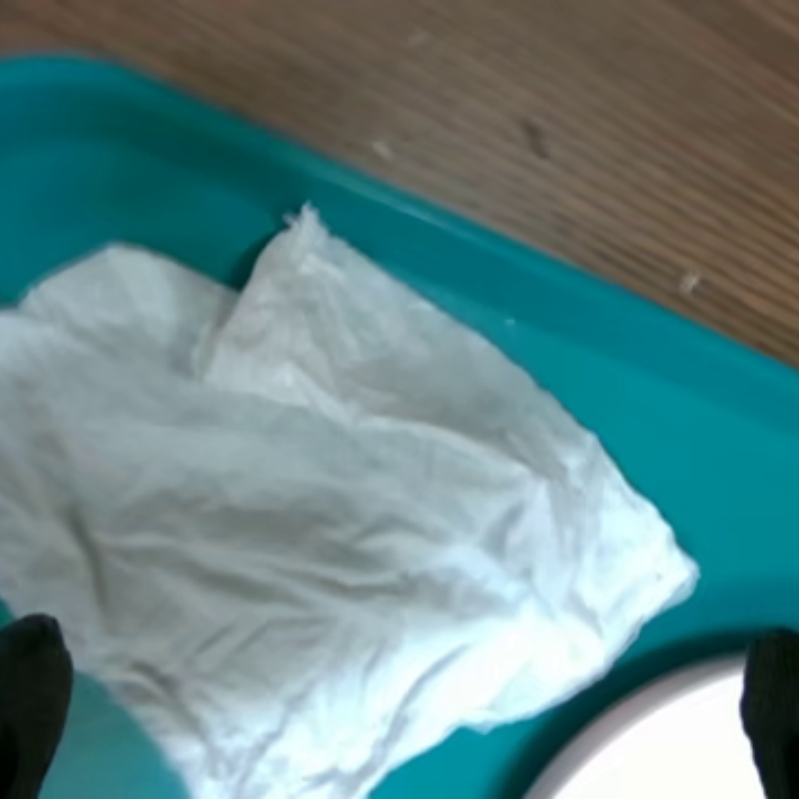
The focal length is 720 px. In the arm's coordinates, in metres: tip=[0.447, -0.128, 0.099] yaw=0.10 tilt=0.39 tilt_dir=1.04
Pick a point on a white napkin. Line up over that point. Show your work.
White napkin: at (347, 558)
Spot straight below the gripper: (323, 486)
Error right in the picture ≈ 0.006 m
Error up in the picture ≈ -0.019 m
Picture right, in the arm's axes = (cos(yaw), sin(yaw)) = (cos(0.10), sin(0.10)) = (0.995, 0.100)
Picture up, in the arm's axes = (-sin(yaw), cos(yaw)) = (-0.100, 0.995)
Move = error right · picture right + error up · picture up = 0.006 · (0.995, 0.100) + (-0.019) · (-0.100, 0.995) = (0.008, -0.018) m
New position = tip + move = (0.447, -0.128) + (0.008, -0.018) = (0.455, -0.146) m
Distance to move = √(0.008² + (-0.018)²) = 0.01970 m
Lined up before moving (within 0.02 m)? 0.01970 < 0.02, so yes
